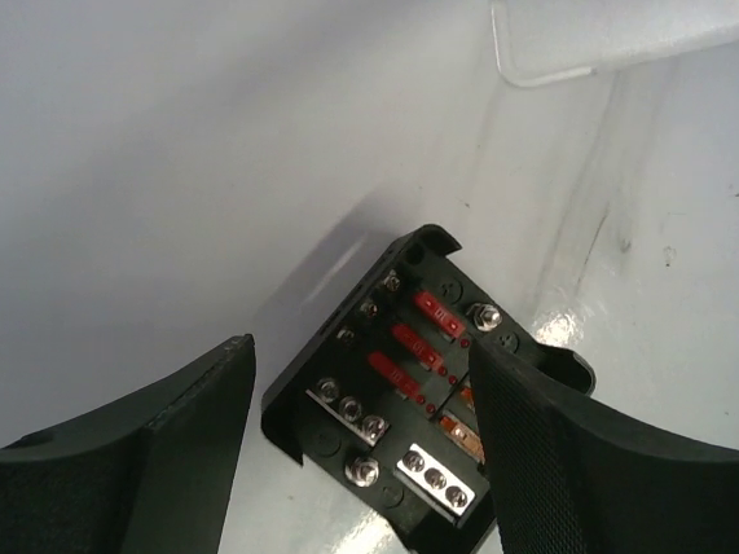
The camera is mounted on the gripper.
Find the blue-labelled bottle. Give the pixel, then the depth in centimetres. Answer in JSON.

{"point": null, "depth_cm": null}

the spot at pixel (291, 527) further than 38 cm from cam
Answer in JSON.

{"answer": false}

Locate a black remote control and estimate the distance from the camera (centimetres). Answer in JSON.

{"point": null, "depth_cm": null}

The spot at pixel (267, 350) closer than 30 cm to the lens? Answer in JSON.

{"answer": true}

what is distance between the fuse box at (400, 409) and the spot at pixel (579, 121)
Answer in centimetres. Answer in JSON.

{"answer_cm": 14.5}

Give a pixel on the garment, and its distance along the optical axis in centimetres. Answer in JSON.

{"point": null, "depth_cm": null}

